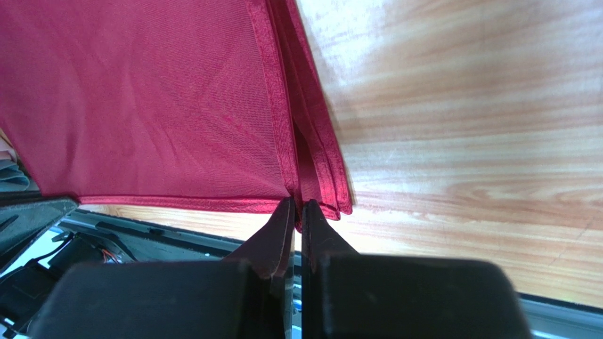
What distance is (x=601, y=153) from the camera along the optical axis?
0.329 ft

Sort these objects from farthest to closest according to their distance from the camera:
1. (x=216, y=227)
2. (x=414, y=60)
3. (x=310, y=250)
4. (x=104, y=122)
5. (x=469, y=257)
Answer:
(x=216, y=227)
(x=104, y=122)
(x=469, y=257)
(x=414, y=60)
(x=310, y=250)

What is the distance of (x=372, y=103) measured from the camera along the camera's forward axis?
0.406ft

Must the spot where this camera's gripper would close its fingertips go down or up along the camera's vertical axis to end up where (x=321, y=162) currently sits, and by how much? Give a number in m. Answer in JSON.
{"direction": "up", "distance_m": 0.020}

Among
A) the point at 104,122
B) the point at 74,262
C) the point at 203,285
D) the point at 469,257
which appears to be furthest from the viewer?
the point at 74,262

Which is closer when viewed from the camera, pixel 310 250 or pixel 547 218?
pixel 310 250

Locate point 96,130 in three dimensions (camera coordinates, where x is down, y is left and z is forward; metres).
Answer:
(-0.027, 0.144, 0.215)

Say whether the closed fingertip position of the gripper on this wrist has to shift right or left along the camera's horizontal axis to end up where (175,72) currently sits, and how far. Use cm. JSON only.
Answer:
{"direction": "left", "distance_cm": 6.1}

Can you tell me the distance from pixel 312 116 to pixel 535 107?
0.082 m

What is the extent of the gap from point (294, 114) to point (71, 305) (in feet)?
0.385

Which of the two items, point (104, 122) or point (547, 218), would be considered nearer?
point (547, 218)

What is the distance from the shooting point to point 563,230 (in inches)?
4.96

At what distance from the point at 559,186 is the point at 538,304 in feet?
0.303

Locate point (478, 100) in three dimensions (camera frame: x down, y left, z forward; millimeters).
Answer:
(-24, -63, 105)

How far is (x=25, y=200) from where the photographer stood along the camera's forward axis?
22.3cm

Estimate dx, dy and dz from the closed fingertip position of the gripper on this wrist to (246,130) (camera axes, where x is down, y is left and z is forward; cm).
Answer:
(-3.6, 2.6, 0.5)

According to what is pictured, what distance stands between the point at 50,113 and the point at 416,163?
25.6cm

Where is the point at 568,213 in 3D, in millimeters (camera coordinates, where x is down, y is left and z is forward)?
(18, -108, 120)

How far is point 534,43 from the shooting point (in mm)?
88

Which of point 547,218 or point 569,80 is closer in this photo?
point 569,80

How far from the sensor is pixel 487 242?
14.9 centimetres

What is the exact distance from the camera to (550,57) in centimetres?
8.8

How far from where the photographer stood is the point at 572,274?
0.460 ft

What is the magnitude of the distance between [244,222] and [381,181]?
5.25 inches

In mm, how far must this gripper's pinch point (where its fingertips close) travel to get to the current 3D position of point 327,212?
30

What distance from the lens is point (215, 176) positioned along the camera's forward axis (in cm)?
18.7

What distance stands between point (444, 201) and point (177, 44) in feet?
0.479
